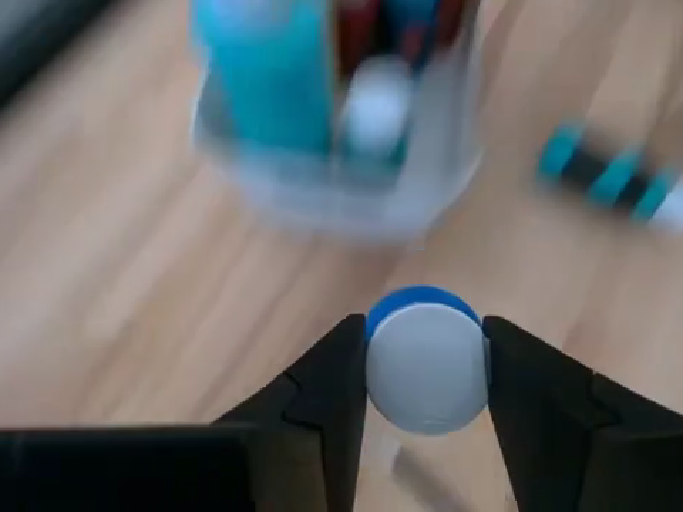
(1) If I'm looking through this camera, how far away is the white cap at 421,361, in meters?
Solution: It's roughly 0.092 meters from the lens.
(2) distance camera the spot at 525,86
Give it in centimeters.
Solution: 32.6 centimeters or so.
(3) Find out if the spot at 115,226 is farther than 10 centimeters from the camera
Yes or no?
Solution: yes
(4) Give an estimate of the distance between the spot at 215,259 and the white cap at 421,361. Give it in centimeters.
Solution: Looks like 21.3 centimeters.
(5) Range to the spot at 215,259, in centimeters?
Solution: About 28.4 centimeters from the camera.
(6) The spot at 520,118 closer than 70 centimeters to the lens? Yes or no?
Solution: yes
